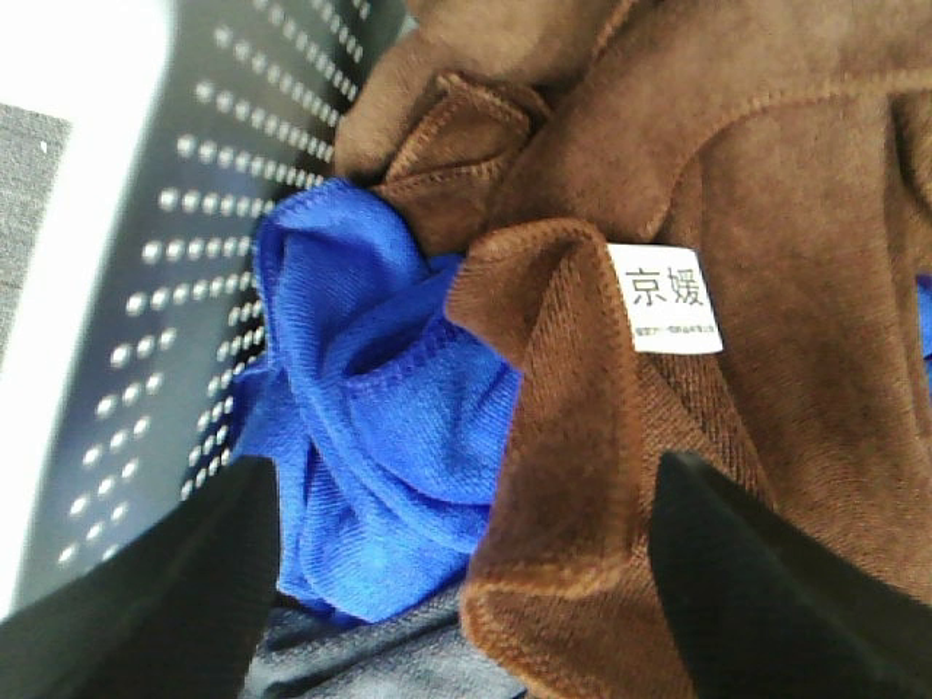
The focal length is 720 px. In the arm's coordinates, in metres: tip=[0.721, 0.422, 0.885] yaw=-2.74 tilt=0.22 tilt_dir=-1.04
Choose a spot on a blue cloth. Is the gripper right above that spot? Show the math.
Blue cloth: pixel (379, 379)
Going straight down, the gripper lands at: (465, 399)
Error right in the image: about -0.021 m
Error up in the image: about 0.009 m
Image right, in the arm's axes = (cos(yaw), sin(yaw)) = (cos(-2.74), sin(-2.74)) = (-0.920, -0.391)
Image up, in the arm's axes = (-sin(yaw), cos(yaw)) = (0.391, -0.920)
Move = error right * image right + error up * image up = -0.021 * (-0.920, -0.391) + 0.009 * (0.391, -0.920) = (0.023, 0.000) m
New position = tip + move = (0.721, 0.422) + (0.023, 0.000) = (0.744, 0.422) m
Distance to move = sqrt(0.023^2 + 0.000^2) = 0.023 m
Lined up (within 0.02 m)? 0.023 >= 0.02, so no
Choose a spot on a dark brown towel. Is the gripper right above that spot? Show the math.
Dark brown towel: pixel (714, 162)
Going straight down, the gripper lands at: (465, 399)
Error right in the image: about 0.062 m
Error up in the image: about 0.063 m
Image right, in the arm's axes = (cos(yaw), sin(yaw)) = (cos(-2.74), sin(-2.74)) = (-0.920, -0.391)
Image up, in the arm's axes = (-sin(yaw), cos(yaw)) = (0.391, -0.920)
Move = error right * image right + error up * image up = 0.062 * (-0.920, -0.391) + 0.063 * (0.391, -0.920) = (-0.032, -0.082) m
New position = tip + move = (0.721, 0.422) + (-0.032, -0.082) = (0.689, 0.340) m
Distance to move = sqrt((-0.032)^2 + (-0.082)^2) = 0.088 m
Lined up (within 0.02 m)? 0.088 >= 0.02, so no
